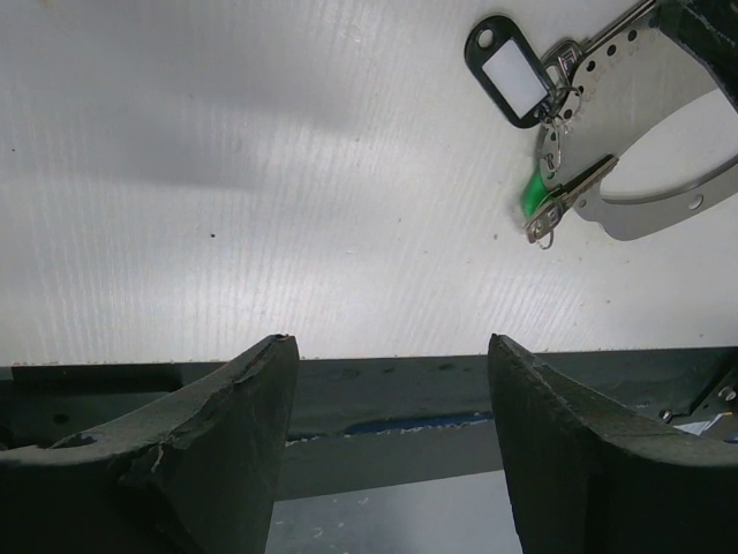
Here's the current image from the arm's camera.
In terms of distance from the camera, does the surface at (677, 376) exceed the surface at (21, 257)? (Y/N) Y
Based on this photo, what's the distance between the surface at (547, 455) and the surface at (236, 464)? approx. 58 millimeters
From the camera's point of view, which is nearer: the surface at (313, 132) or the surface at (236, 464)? the surface at (236, 464)
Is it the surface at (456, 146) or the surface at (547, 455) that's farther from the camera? the surface at (456, 146)
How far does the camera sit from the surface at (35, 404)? approx. 211 millimeters
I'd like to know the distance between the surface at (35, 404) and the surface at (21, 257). approx. 73 millimeters
